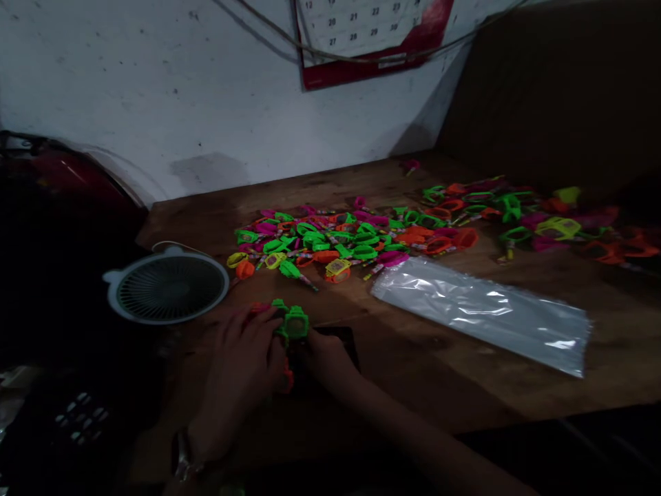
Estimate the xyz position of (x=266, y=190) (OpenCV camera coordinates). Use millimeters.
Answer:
(-240, -287, 789)

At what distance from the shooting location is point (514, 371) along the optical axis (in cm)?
35.1

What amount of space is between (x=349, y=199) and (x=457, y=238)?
1.068 feet

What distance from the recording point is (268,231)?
55.6 cm

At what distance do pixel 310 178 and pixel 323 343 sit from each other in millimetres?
758

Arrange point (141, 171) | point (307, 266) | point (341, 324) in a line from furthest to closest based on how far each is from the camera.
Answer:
point (141, 171) > point (307, 266) > point (341, 324)

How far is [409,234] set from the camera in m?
0.523

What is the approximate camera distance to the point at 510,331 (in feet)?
1.285

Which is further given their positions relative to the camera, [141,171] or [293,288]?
[141,171]

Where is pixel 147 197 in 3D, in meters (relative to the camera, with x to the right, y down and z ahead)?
(-0.702, -0.260, 0.725)

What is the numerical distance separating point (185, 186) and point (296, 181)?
1.377 ft

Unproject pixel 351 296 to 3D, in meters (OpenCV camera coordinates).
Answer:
(0.037, 0.127, 0.439)

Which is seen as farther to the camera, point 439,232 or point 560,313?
point 439,232

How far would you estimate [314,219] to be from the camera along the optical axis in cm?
56.4

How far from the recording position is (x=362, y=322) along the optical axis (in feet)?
1.304

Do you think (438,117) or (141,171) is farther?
(438,117)

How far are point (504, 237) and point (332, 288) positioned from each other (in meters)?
0.388

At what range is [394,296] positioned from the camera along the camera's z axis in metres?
0.434

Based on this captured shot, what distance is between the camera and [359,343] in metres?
0.371

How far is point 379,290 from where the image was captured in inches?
17.44

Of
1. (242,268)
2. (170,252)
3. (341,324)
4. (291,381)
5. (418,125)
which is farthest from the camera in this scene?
(418,125)

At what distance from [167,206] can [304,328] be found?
824 mm

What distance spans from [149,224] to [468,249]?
3.050ft
